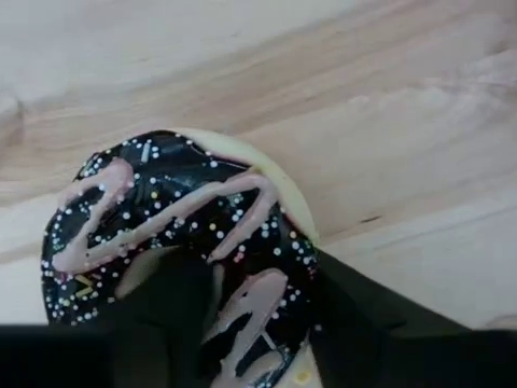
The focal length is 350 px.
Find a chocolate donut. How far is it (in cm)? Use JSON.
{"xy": [164, 192], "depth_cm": 8.5}
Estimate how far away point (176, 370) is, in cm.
6.4
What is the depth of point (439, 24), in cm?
10.9
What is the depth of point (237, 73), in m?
0.114
